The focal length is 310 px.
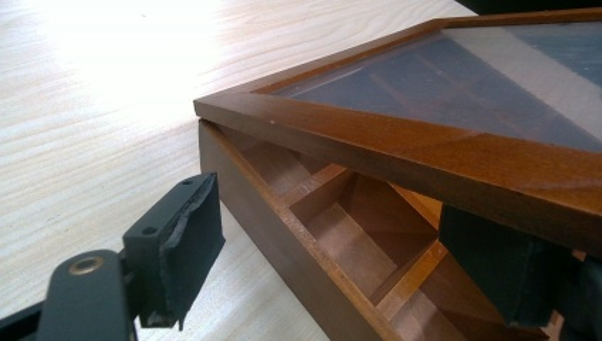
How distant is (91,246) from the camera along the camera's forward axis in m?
0.166

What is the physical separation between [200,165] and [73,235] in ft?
0.256

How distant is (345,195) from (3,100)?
9.36 inches

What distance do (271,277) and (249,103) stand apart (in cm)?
9.9

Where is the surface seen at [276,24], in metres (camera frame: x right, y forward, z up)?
(-0.028, 0.339, 0.161)

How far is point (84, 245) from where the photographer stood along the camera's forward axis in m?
0.166

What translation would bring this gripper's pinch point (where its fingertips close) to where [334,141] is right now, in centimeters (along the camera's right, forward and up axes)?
(0.0, -2.3, 1.6)

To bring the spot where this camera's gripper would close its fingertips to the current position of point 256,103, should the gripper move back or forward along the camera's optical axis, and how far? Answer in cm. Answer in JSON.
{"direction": "forward", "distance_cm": 3.2}

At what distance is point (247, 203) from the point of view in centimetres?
16.4

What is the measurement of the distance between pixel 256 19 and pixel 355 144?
30.4cm

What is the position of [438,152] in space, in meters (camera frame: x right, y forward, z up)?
(0.033, 0.074, 0.004)

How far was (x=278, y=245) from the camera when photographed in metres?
0.154

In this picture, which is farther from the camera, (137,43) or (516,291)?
(137,43)

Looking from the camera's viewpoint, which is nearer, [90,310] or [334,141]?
[90,310]

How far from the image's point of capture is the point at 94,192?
0.603 ft

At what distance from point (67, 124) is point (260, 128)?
0.165 meters

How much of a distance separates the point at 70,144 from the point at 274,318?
0.170 meters

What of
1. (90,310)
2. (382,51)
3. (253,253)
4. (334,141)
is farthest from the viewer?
(382,51)

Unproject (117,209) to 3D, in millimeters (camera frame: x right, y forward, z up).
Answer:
(-109, 181, -23)

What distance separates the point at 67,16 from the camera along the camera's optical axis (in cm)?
27.0

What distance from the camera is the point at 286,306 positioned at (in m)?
0.171

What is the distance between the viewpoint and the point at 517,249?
0.201 feet

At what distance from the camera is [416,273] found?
14.0 cm

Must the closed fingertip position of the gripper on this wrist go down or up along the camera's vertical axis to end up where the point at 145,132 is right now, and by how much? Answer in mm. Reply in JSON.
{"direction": "up", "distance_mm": 34}

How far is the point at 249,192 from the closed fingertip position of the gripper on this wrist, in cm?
5.5

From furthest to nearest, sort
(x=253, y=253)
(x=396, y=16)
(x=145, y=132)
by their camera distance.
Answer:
(x=396, y=16)
(x=145, y=132)
(x=253, y=253)

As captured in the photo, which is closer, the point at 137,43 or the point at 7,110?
the point at 7,110
